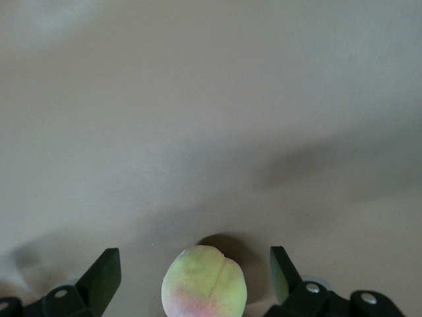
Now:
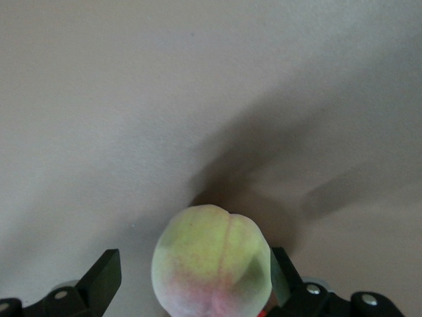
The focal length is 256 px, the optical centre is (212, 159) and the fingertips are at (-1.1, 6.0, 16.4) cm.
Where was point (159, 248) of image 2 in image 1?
[172, 269]
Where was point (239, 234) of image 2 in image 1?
[228, 274]
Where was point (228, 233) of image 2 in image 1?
[221, 272]
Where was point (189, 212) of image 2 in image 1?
[198, 250]
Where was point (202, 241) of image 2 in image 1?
[203, 273]
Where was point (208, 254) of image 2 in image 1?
[205, 283]
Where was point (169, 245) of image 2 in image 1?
[180, 269]
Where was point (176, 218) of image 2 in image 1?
[189, 251]
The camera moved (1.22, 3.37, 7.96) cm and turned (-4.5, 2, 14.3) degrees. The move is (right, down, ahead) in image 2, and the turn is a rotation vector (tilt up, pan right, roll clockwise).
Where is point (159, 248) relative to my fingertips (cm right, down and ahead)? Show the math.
Same point in image 1: (172, 269)
Lens distortion: small
Without the rotation = (172, 269) rotated by (4.5, -2, -14.3) degrees = (190, 254)
Disparity in x = 190 - 159 = 31 px
Pixels from centre = 190 - 212 = -22 px
Depth = (focal length × move right - pixels from centre × move ahead) / disparity = (256 × 1.22 - (-22) × 7.96) / 31 = (312.32 - (-175.12)) / 31 = 487.44 / 31 = 15.7 cm
Right of the camera = (x - centre x) × depth / focal length = (159 - 212) × 15.7 / 256 = -3.3 cm
Down from the camera = (y - centre y) × depth / focal length = (248 - 159) × 15.7 / 256 = 5.5 cm
Offset = (right, down, depth) - fingertips = (-3.3, 5.5, 15.7) - (-1.1, 6.0, 16.4) = (-2.2, -0.5, -0.7) cm
Is that point where the fingertips would close? maybe
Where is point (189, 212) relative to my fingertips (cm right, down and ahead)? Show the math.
Same point in image 1: (198, 250)
Lens distortion: small
Without the rotation = (198, 250) rotated by (4.5, -2, -14.3) degrees = (210, 230)
Disparity in x = 210 - 189 = 21 px
Pixels from centre = 210 - 212 = -2 px
Depth = (focal length × move right - pixels from centre × move ahead) / disparity = (256 × 1.22 - (-2) × 7.96) / 21 = (312.32 - (-15.92)) / 21 = 328.24 / 21 = 15.6 cm
Right of the camera = (x - centre x) × depth / focal length = (189 - 212) × 15.6 / 256 = -1.4 cm
Down from the camera = (y - centre y) × depth / focal length = (212 - 159) × 15.6 / 256 = 3.2 cm
Offset = (right, down, depth) - fingertips = (-1.4, 3.2, 15.6) - (-1.1, 6.0, 16.4) = (-0.3, -2.8, -0.8) cm
Is that point where the fingertips would close? no
